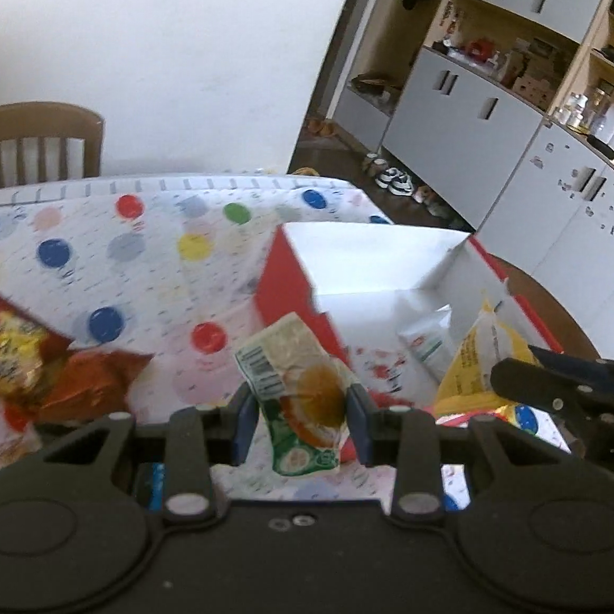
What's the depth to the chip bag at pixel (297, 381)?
Approximately 14.5 cm.

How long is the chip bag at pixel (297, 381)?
Approximately 6.3 cm.

